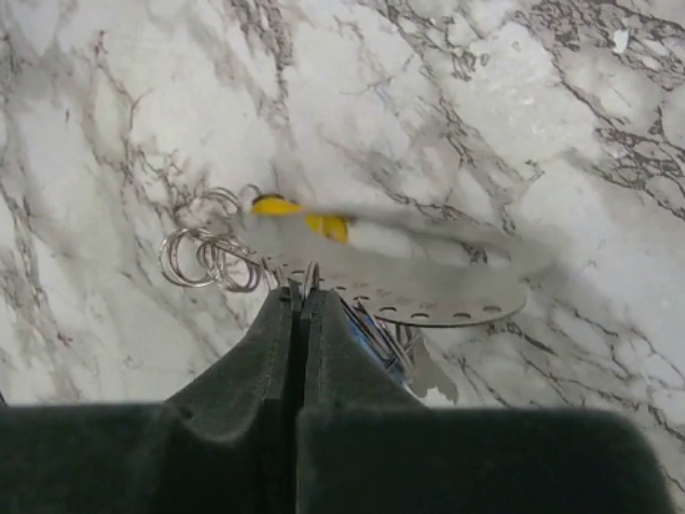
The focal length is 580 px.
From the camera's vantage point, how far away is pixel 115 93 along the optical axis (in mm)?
327

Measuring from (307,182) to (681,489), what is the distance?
0.191m

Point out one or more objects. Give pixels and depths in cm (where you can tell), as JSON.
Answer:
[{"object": "keyring", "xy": [220, 259]}, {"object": "yellow key", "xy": [272, 207], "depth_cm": 27.7}]

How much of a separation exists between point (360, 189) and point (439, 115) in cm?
4.7

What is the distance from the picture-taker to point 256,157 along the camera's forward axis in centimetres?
28.5

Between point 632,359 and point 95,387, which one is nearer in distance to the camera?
point 632,359

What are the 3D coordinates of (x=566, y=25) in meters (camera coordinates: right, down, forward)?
(0.086, -0.089, 0.218)

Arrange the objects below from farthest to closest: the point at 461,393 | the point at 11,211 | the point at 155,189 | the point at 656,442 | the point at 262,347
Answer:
the point at 11,211, the point at 155,189, the point at 461,393, the point at 656,442, the point at 262,347

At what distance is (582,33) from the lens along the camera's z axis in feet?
0.707

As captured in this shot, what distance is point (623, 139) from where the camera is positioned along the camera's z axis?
211 mm

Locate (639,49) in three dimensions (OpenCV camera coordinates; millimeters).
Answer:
(108, -76, 207)

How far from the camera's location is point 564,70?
8.62 inches

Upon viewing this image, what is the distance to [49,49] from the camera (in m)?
0.353

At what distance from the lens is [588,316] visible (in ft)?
0.720

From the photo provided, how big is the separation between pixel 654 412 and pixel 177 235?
0.233 m

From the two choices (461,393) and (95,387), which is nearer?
(461,393)

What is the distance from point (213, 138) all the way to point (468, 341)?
0.534 ft

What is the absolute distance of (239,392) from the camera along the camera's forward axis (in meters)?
0.082
